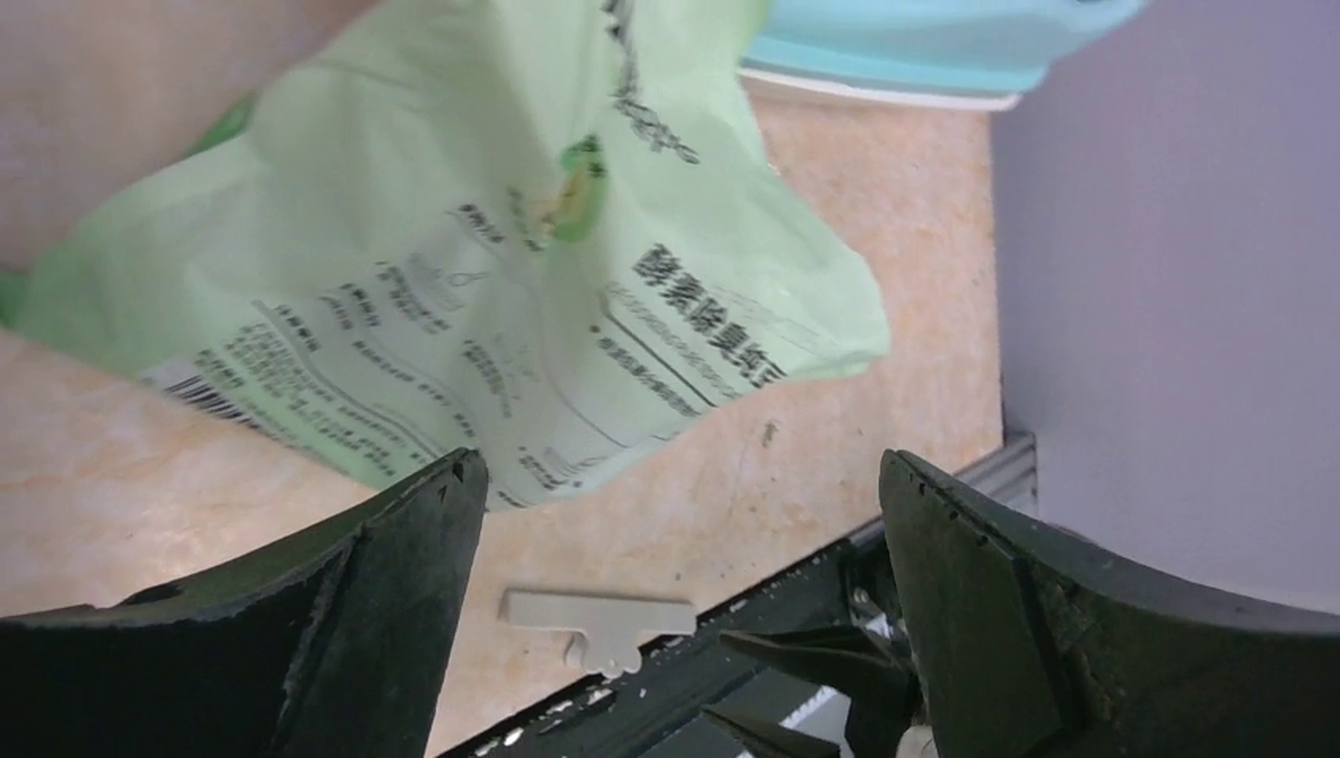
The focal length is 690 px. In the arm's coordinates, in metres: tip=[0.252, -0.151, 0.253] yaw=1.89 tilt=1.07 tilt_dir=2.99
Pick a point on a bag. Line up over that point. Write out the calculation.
Bag: pixel (490, 256)
Where the gripper would land: (442, 437)
Offset right in the picture ≈ -0.005 m (as if seen from straight overhead; perspective puts the point's pixel right of the landing spot)
Offset up in the picture ≈ 0.059 m
Picture right, in the arm's axes = (cos(yaw), sin(yaw)) = (cos(1.89), sin(1.89)) = (-0.314, 0.949)
Picture up, in the arm's axes = (-sin(yaw), cos(yaw)) = (-0.949, -0.314)
Move = offset right × picture right + offset up × picture up = -0.005 × (-0.314, 0.949) + 0.059 × (-0.949, -0.314) = (-0.054, -0.023) m
New position = tip + move = (0.252, -0.151) + (-0.054, -0.023) = (0.198, -0.174) m
Length of the move = √((-0.054)² + (-0.023)²) = 0.059 m
Lined up before moving (within 0.02 m)? 0.059 ≥ 0.02, so no
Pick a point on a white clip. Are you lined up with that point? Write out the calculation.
White clip: pixel (607, 622)
Where the gripper would land: (442, 437)
Offset right in the picture ≈ 0.150 m
Offset up in the picture ≈ -0.127 m
Picture right, in the arm's axes = (cos(yaw), sin(yaw)) = (cos(1.89), sin(1.89)) = (-0.314, 0.949)
Picture up, in the arm's axes = (-sin(yaw), cos(yaw)) = (-0.949, -0.314)
Move = offset right × picture right + offset up × picture up = 0.150 × (-0.314, 0.949) + (-0.127) × (-0.949, -0.314) = (0.073, 0.182) m
New position = tip + move = (0.252, -0.151) + (0.073, 0.182) = (0.325, 0.031) m
Length of the move = √(0.073² + 0.182²) = 0.196 m
Lined up (within 0.02 m)? 0.196 ≥ 0.02, so no
